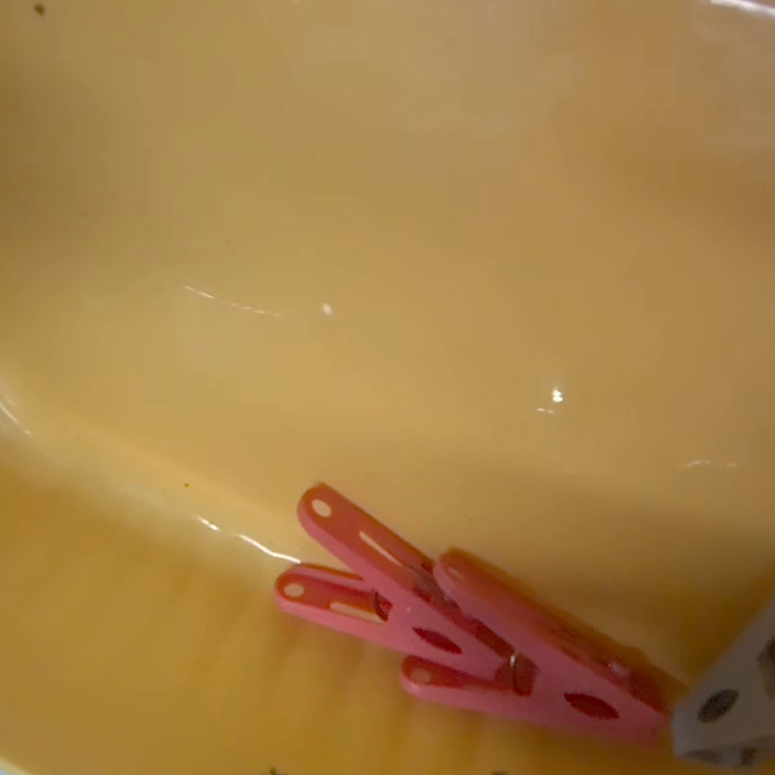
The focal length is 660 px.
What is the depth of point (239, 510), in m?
0.161
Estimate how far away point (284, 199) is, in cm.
12.1
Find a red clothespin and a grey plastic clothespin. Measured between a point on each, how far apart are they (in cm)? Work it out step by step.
Red clothespin: pixel (495, 653), depth ~ 14.1 cm
Grey plastic clothespin: pixel (756, 710), depth ~ 11.7 cm
Offset in the image plane ~ 4.3 cm
Depth offset = 14.1 - 11.7 = 2.4 cm
Total distance = sqrt(offset in the image plane**2 + depth offset**2) = sqrt(4.3**2 + 2.4**2) = 4.9 cm
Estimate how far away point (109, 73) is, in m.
0.119
